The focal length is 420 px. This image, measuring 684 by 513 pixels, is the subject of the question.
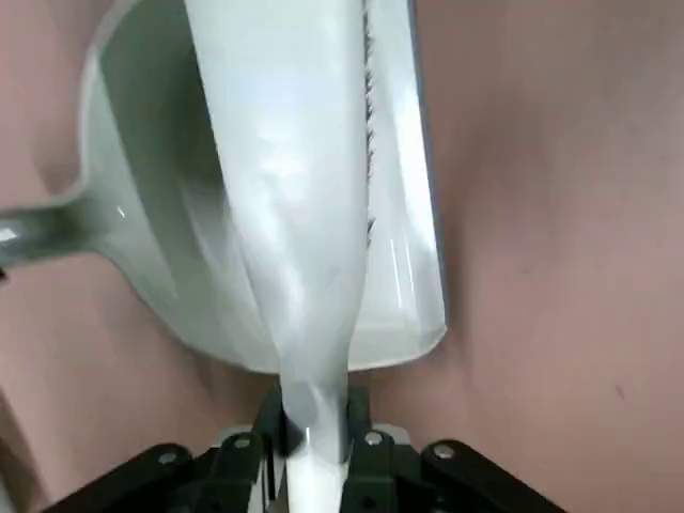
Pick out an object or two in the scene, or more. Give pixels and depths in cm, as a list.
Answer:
- slim white brush (289, 245): 9.8 cm
- pan (138, 215): 19.9 cm

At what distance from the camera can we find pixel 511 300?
26.0cm

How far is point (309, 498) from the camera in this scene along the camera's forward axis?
0.447 feet

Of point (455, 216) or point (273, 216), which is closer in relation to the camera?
point (273, 216)

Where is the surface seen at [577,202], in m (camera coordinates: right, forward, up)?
(0.135, 0.237, 0.032)

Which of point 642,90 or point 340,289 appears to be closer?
point 340,289

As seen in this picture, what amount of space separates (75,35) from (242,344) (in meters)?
0.213

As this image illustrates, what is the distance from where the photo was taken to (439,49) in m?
0.224

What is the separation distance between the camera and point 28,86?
10.40 inches

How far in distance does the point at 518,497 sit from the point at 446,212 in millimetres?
185

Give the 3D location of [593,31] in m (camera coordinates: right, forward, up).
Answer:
(0.129, 0.211, 0.117)

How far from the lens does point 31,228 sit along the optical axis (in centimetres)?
19.4

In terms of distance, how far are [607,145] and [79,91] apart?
0.317 meters

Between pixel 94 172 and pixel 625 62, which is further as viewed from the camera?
pixel 625 62

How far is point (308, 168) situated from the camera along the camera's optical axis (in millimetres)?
91

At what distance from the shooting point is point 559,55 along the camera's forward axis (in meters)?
0.217

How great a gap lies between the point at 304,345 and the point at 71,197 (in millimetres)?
158

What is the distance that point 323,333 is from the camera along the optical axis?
0.110 metres
